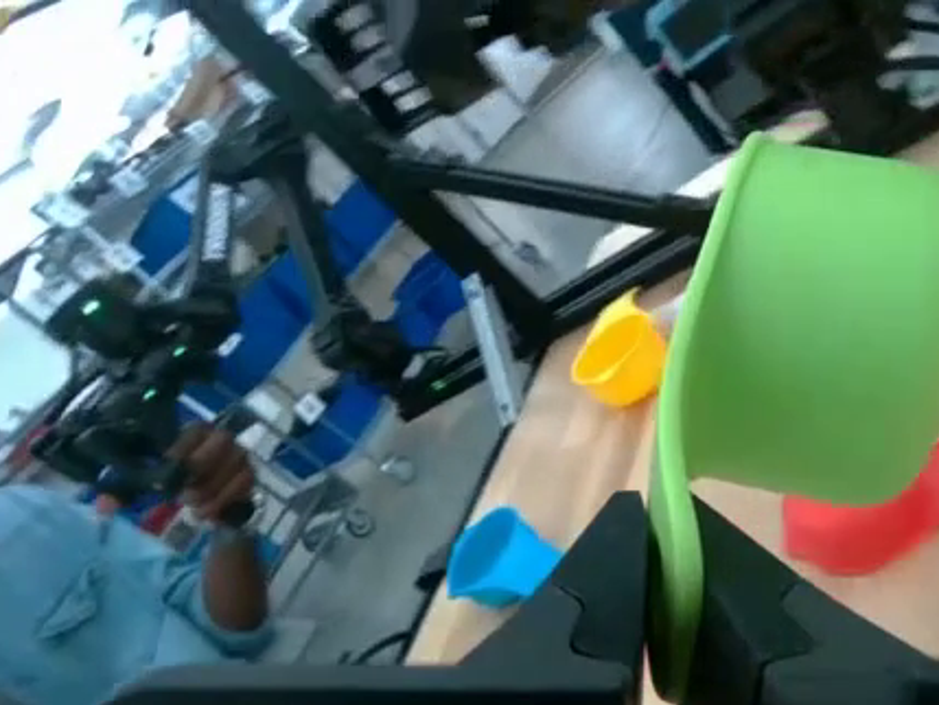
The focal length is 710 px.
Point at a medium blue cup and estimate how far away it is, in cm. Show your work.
Position in the image: (504, 561)
Endpoints: (468, 596), (529, 528)
Size in the image = √((529 − 468)² + (596 − 528)²) = 91 px
Physical size ≈ 5.9 cm
Depth = focal length × physical size ÷ size in the image = 710 × 5.9 ÷ 91 = 46.0 cm
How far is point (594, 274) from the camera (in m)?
0.717
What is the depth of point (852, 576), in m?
0.295
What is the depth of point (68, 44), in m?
3.273
